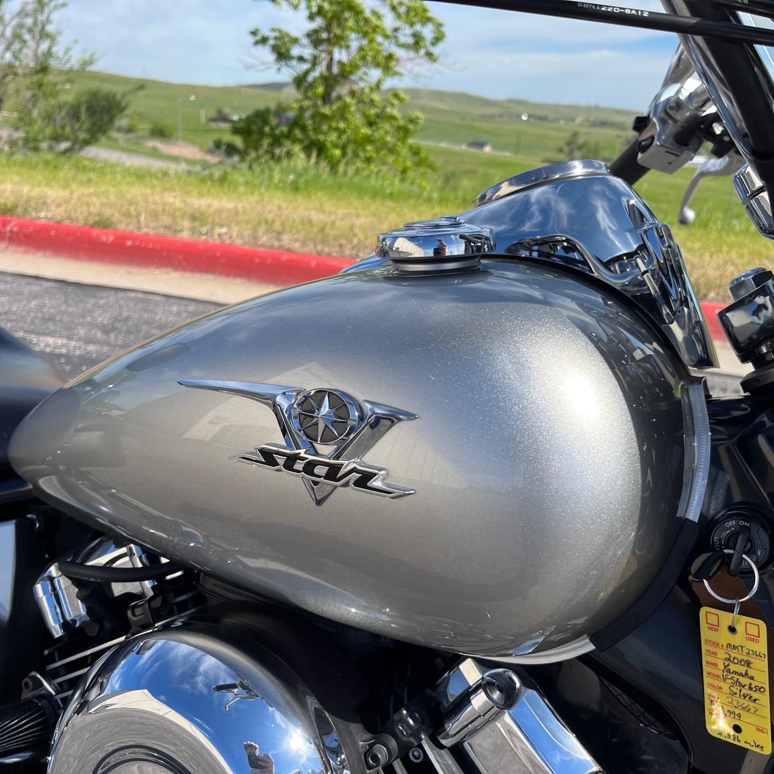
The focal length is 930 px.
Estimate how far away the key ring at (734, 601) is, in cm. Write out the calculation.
Opposite edges: (702, 580), (737, 629)
Actual size ≈ 5.1 cm
Apparent size = √((737 - 702)² + (629 - 580)²) = 60 px
Depth = focal length · actual size / apparent size = 930 · 5.1 / 60 = 79.0 cm
